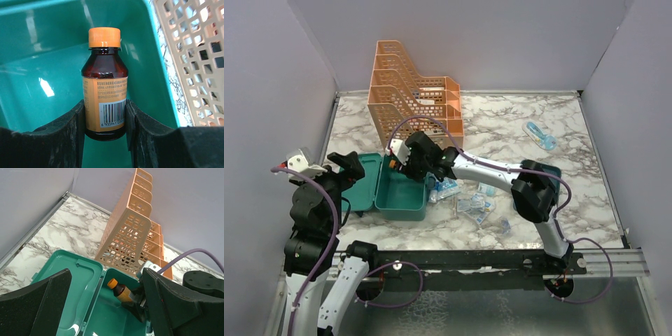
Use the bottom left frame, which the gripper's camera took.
the lid seen at (74,283) depth (cm): 38.2
the spot at (173,242) camera depth (cm): 83.1
the spot at (27,233) camera depth (cm): 51.2
the spot at (48,181) distance from viewpoint (cm): 48.2
the spot at (106,182) distance to camera (cm): 66.0
depth to the spot at (82,302) (cm): 34.9
extra depth of the spot at (156,234) over the spot at (73,311) (cm): 36.4
